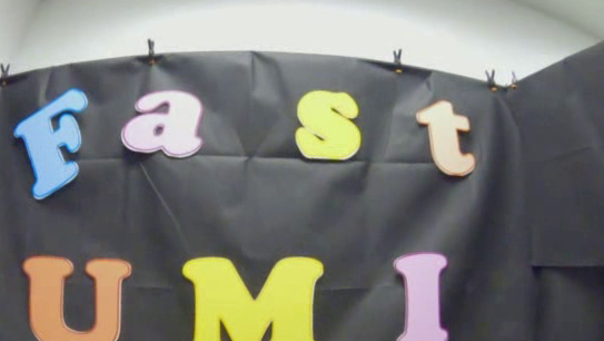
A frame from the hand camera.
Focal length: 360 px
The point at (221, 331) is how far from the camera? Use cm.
76.7 cm
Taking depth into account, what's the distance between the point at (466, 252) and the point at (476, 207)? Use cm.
16.0 cm
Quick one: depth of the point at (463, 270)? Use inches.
36.3 in
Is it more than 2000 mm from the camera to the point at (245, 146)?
no
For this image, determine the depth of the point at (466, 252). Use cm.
94.0 cm
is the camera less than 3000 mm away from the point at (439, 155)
yes
